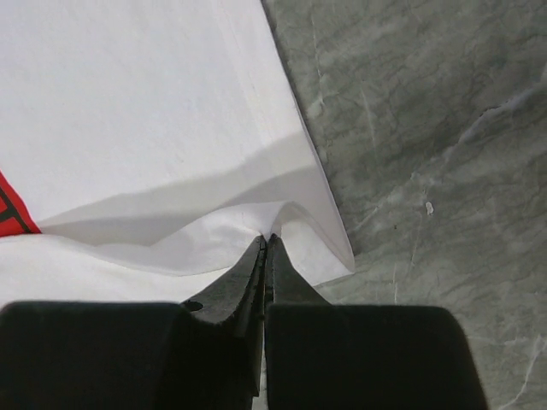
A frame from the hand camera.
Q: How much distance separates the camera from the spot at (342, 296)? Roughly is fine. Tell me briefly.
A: Somewhere near 0.22 m.
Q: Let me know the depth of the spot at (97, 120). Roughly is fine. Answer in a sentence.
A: Its depth is about 0.21 m.
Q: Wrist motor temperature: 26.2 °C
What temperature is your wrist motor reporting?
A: 26.2 °C
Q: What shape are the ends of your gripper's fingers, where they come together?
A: They taper to narrow points that meet at the tip.
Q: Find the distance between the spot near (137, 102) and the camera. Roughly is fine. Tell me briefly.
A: Roughly 0.20 m from the viewpoint.
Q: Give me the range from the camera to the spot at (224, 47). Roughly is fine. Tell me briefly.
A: 0.17 m or so.
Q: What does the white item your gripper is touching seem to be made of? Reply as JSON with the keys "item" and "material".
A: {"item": "white item", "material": "fabric"}
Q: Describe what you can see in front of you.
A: A piece of white cloth with a red and black patch at the left edge lies on a grey, marble-look surface with pale veins. My dark gripper is closed at the cloth's edge, where the fabric is raised into a fold.
